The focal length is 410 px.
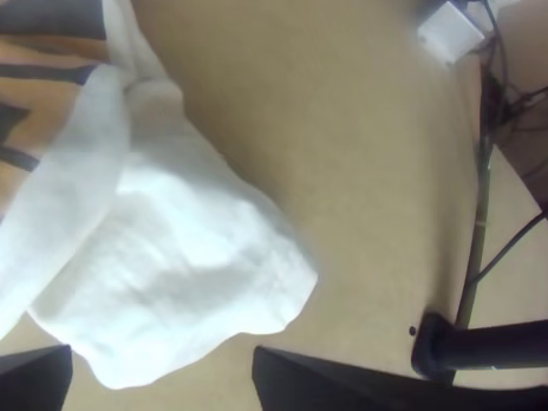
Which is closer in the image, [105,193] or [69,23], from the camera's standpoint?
[105,193]

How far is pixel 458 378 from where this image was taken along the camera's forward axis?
0.921 feet

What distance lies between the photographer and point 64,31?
0.19 meters

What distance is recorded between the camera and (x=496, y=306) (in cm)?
33.0

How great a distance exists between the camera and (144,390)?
0.583ft

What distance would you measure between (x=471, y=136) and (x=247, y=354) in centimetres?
32.4

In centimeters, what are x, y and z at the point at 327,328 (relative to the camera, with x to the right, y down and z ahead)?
(3.5, 7.2, 23.6)

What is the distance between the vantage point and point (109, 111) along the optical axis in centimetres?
14.3

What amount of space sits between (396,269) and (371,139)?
0.10 m

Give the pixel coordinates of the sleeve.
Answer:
(190,268)

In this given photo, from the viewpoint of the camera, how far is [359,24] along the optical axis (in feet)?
1.17

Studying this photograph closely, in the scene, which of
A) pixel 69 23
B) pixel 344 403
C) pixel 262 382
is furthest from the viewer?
pixel 69 23

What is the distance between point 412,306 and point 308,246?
0.10 meters

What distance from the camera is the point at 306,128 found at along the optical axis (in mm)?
277

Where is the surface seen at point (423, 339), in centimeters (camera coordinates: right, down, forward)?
(11.2, 9.0, 26.8)

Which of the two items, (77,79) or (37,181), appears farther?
(77,79)

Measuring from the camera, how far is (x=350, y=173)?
283mm
